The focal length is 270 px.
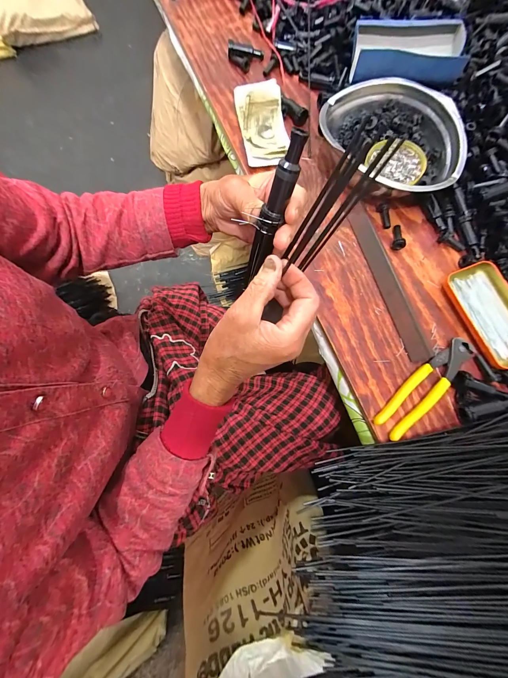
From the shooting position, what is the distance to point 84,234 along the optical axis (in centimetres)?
32.1

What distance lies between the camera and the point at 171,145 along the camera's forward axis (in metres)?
0.914

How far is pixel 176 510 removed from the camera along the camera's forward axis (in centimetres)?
26.0

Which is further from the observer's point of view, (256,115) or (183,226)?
(256,115)

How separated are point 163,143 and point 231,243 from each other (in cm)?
41.6

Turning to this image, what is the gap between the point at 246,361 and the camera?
0.748ft

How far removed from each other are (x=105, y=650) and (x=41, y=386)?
1.131 metres

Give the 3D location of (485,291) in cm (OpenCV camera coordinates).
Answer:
(34.0, -7.0, 39.7)

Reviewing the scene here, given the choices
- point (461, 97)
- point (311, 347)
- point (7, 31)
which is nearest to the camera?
point (461, 97)

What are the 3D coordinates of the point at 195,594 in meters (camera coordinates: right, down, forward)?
(-0.137, 0.600, 0.636)

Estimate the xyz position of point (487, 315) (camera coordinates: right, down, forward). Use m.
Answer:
(0.337, -0.033, 0.391)

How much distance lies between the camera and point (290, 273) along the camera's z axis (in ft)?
0.767

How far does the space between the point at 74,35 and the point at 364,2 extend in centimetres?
234.0

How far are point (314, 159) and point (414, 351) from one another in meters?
0.354

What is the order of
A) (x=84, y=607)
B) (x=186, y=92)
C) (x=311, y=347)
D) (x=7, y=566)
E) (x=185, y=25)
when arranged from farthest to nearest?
(x=311, y=347)
(x=186, y=92)
(x=185, y=25)
(x=84, y=607)
(x=7, y=566)

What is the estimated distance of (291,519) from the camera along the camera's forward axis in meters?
0.544

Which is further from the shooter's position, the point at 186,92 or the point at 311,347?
the point at 311,347

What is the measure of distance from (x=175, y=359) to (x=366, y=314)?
0.976 ft

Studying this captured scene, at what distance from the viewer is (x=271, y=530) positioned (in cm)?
67.4

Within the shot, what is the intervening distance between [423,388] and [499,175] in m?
0.349

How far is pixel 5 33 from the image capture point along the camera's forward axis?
1.659 meters

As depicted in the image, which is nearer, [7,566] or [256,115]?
[7,566]

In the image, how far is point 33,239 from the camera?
0.897ft
